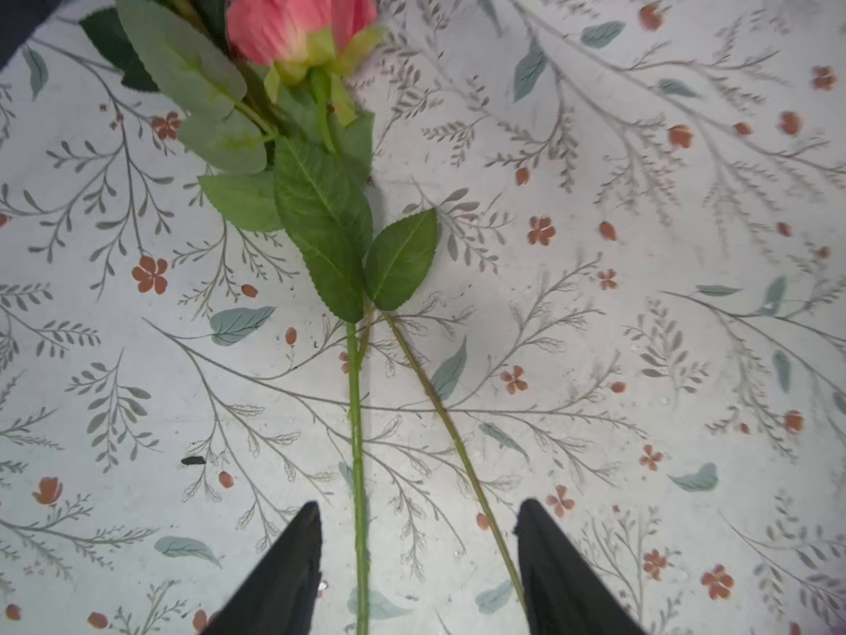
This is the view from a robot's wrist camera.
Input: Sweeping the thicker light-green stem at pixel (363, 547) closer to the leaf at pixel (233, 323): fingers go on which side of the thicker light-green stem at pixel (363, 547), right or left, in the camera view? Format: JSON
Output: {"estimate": "right"}
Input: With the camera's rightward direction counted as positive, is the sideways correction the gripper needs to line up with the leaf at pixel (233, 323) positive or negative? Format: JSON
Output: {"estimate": "negative"}
